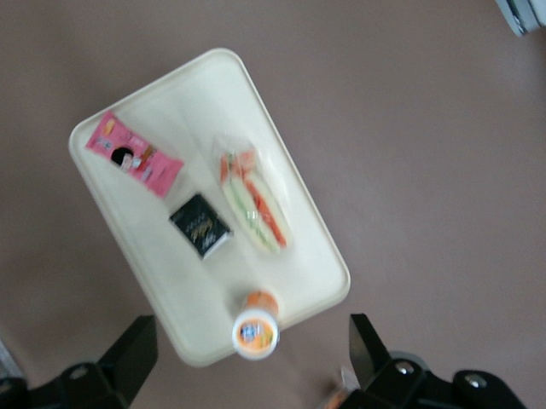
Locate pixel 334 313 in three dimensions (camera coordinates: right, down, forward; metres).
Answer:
(0.082, 0.154, 0.465)

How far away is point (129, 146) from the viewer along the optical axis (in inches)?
16.53

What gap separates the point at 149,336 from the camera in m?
0.132

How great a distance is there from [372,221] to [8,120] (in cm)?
52.9

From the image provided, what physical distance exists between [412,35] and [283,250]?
1.112 feet

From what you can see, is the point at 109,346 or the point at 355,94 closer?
the point at 355,94

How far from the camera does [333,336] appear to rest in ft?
1.533

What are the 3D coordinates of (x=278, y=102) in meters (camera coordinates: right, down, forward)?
(0.002, -0.140, 0.448)

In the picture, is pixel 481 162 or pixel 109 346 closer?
pixel 481 162

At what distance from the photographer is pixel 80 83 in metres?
0.452

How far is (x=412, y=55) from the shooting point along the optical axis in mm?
439

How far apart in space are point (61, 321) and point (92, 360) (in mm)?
72

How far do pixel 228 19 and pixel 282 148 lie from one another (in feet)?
0.624

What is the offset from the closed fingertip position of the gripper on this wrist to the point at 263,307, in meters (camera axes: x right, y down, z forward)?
(-0.007, 0.076, 0.259)

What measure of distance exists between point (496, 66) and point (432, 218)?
0.723 feet

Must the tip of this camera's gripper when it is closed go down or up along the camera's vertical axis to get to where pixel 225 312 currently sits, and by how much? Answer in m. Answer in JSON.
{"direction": "down", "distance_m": 0.100}

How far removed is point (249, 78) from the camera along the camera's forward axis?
0.441 metres

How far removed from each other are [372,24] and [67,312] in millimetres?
591

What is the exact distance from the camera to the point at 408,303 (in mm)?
461

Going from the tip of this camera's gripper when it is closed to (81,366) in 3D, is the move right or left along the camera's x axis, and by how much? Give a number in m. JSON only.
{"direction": "left", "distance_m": 0.049}

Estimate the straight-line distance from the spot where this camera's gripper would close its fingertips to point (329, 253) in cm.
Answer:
31.5

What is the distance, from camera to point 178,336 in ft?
1.549

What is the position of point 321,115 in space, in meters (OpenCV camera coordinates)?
(0.060, -0.122, 0.447)

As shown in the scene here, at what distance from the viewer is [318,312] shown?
0.465m
